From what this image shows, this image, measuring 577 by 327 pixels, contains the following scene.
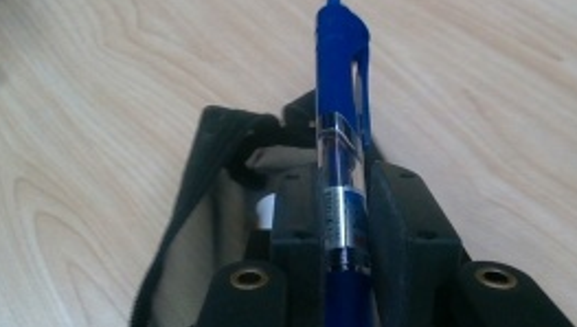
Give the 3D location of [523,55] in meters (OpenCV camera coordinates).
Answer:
(0.141, -0.064, 0.285)

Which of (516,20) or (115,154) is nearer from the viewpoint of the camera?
(115,154)

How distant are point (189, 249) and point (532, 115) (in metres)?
0.20

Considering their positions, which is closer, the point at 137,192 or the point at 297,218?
the point at 297,218

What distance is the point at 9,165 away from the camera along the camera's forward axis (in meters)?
0.28

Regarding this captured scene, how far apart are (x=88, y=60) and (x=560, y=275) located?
0.992 feet

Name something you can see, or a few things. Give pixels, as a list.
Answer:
- blue pen (343, 130)
- black pouch (189, 213)

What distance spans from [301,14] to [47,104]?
173 millimetres

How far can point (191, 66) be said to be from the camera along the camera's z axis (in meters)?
0.31

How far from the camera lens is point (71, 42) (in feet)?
1.08

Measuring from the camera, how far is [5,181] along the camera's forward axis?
0.28m

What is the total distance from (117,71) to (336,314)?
0.874 feet

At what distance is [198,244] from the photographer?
0.23 metres

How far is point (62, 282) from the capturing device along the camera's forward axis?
23.8 centimetres

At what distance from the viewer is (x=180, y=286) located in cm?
22.5

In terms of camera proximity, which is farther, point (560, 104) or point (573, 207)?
point (560, 104)

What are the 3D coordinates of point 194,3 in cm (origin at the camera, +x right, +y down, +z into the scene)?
(-6.6, -11.2, 33.9)

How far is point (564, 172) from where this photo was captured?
242mm
